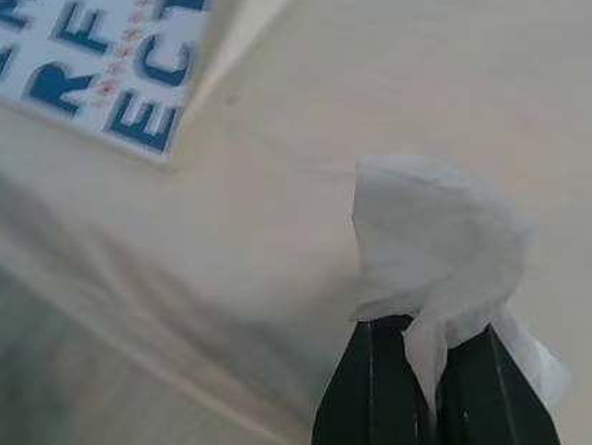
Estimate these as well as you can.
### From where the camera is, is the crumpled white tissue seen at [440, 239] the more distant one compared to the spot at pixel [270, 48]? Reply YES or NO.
NO

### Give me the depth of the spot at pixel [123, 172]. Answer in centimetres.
Its depth is about 29.1 centimetres.

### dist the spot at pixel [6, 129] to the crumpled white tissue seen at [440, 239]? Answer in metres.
About 0.297 metres, straight-line.

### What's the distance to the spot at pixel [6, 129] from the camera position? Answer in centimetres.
Maybe 32.1 centimetres.

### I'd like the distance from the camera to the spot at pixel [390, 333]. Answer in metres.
It's about 0.080 metres away.

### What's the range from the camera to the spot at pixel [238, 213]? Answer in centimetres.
26.1 centimetres from the camera.

